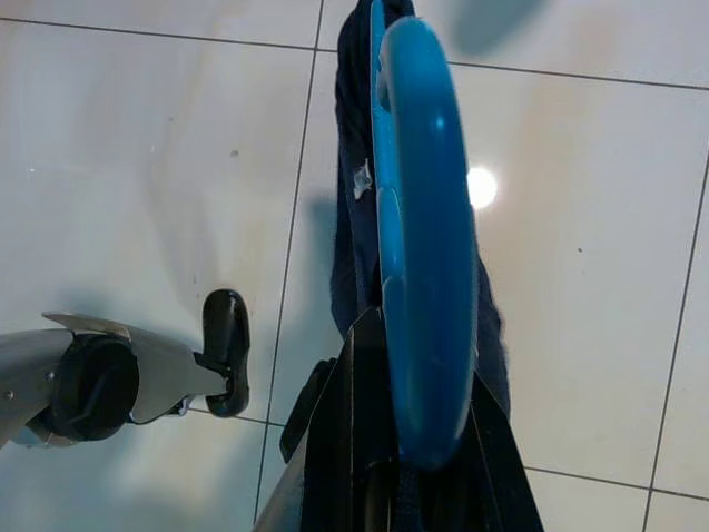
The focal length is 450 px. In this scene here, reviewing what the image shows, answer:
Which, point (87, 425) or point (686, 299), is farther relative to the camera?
point (686, 299)

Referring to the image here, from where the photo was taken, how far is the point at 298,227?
66.7 cm

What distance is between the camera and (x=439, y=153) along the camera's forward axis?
0.059 metres

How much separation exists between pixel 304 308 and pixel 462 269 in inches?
24.93

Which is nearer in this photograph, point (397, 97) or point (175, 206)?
point (397, 97)

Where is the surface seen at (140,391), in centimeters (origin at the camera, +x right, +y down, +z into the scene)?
(-19.8, 11.6, 41.3)

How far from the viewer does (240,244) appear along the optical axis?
680 millimetres

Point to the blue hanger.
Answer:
(421, 255)

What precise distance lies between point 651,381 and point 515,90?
1.531 feet

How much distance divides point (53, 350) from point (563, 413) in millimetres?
647

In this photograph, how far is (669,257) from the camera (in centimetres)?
63.3

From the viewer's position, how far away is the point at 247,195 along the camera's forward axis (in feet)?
2.198

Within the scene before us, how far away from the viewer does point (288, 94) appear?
0.663 meters

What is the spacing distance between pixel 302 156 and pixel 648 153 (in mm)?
498

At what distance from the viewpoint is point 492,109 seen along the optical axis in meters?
0.639

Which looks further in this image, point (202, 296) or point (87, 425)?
point (202, 296)

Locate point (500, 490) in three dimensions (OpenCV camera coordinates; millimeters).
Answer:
(20, 31, 63)

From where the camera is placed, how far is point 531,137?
2.088 ft
